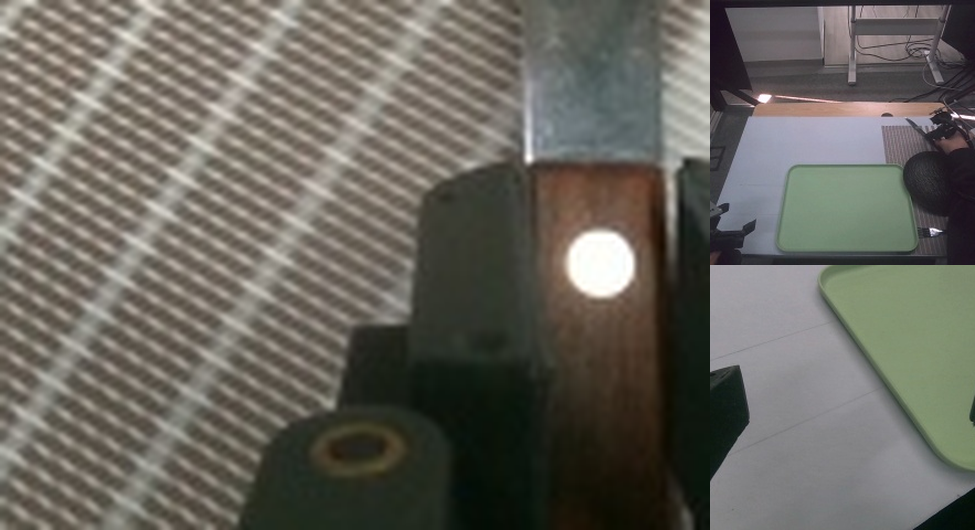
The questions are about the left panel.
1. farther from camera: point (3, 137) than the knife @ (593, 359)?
yes
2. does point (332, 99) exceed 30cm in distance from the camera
no
